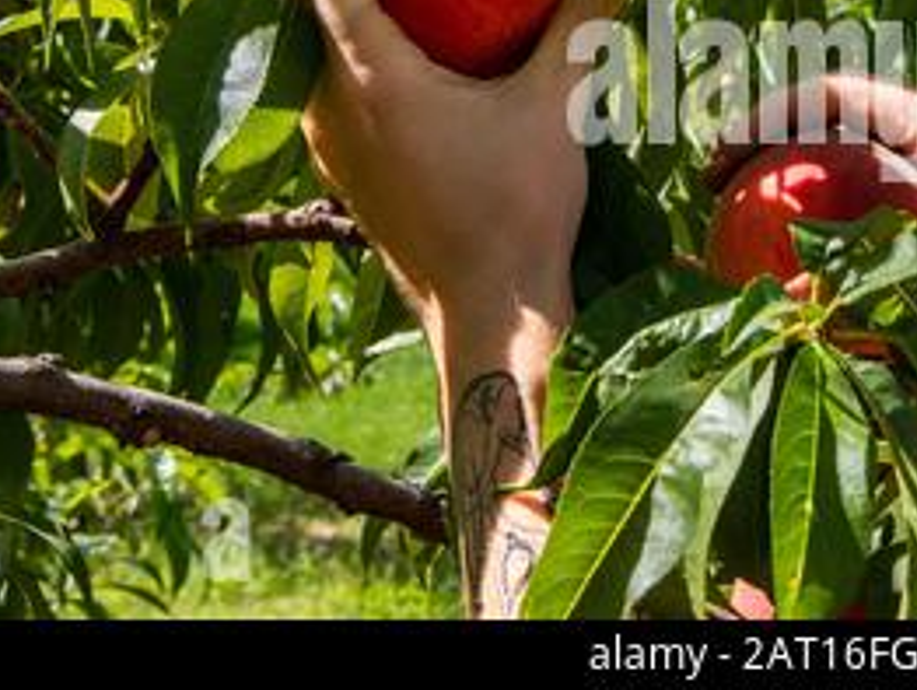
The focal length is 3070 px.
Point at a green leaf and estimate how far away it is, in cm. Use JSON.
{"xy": [628, 485], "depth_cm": 109.9}
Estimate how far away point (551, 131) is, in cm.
131.9
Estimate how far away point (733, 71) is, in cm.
149.1
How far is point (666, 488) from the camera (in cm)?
109.7
